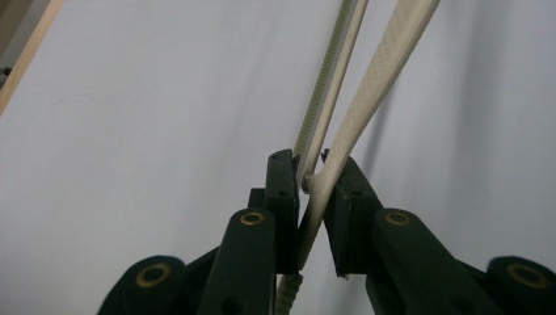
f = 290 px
sensor-to-pixel (429, 45) distance (mm): 160
distance pixel (429, 45) to pixel (46, 263) (mm): 312
pixel (197, 15) camera depth (mm): 243
depth to pixel (328, 25) (mm): 190
depth of pixel (293, 17) (mm): 203
nearest pick (pixel (224, 204), pixel (46, 263)): pixel (224, 204)
estimated depth of pixel (350, 99) (mm): 168
